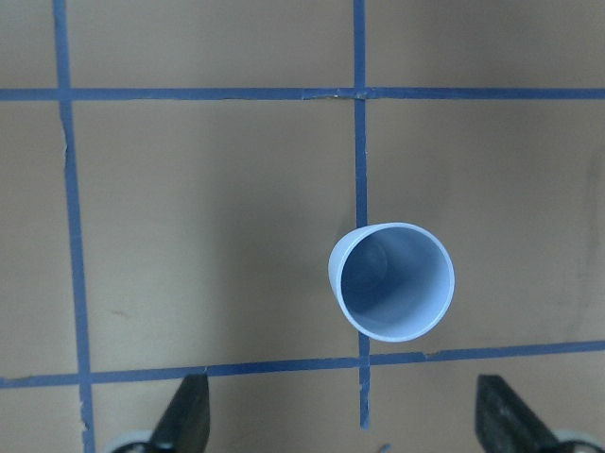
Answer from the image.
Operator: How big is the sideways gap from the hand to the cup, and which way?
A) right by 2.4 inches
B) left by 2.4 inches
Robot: A
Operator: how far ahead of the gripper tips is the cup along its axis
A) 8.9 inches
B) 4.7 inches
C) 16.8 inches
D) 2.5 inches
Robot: A
